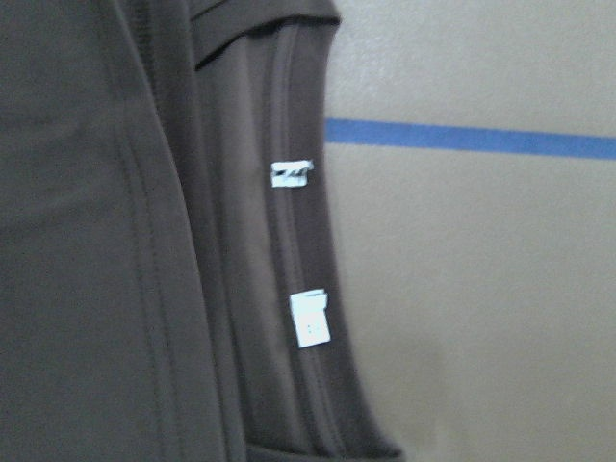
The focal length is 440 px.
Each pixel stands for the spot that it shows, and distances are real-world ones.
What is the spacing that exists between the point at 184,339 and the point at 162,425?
3.0 cm

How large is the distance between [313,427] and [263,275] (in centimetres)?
5.8

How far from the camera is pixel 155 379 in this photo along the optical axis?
15.5cm

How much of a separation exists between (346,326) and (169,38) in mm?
129

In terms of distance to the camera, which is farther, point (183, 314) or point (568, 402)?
point (568, 402)

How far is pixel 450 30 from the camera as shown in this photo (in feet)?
0.631

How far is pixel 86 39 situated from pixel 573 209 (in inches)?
8.21

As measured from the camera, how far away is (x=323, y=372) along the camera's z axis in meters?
0.164

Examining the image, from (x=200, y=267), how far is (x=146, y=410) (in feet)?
0.171

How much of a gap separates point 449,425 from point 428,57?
0.151 metres

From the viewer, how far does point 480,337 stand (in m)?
0.180

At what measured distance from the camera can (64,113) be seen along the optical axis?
161 mm

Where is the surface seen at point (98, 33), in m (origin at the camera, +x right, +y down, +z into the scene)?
(-0.079, -0.073, 0.166)

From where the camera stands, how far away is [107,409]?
15.2cm

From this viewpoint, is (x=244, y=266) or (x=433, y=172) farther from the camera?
(x=433, y=172)

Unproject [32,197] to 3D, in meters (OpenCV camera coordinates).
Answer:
(-0.098, -0.011, 0.156)

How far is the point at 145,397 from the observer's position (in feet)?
0.505

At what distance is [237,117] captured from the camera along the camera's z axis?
0.558ft

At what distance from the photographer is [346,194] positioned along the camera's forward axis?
0.177 m

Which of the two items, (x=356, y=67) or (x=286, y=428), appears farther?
(x=356, y=67)

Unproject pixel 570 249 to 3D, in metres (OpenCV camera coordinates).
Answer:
(0.112, 0.009, 0.190)
